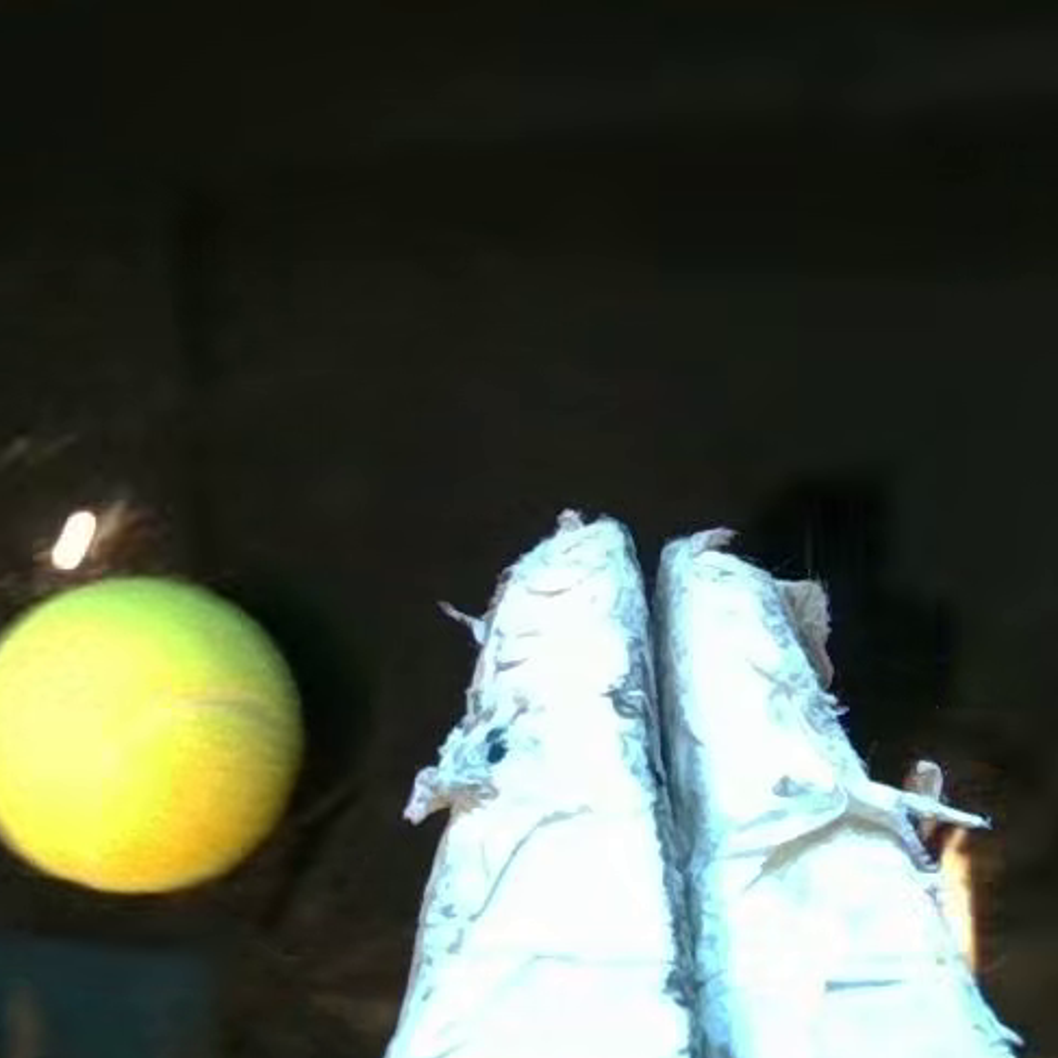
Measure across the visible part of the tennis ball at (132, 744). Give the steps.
Physical size ≈ 6.3 cm
Edge pixels: (132, 578), (132, 891)
Size in the image = 891 - 578 = 313 px
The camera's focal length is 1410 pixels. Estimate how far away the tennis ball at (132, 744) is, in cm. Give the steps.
Distance = focal length × physical size / size in the image = 1410 × 6.3 / 313 = 28.4 cm
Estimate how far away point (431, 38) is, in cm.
30.9
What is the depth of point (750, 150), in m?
0.296
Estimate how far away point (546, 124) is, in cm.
30.5
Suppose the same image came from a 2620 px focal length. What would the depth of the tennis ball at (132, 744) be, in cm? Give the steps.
Distance = focal length × physical size / size in the image = 2620 × 6.3 / 313 = 52.7 cm
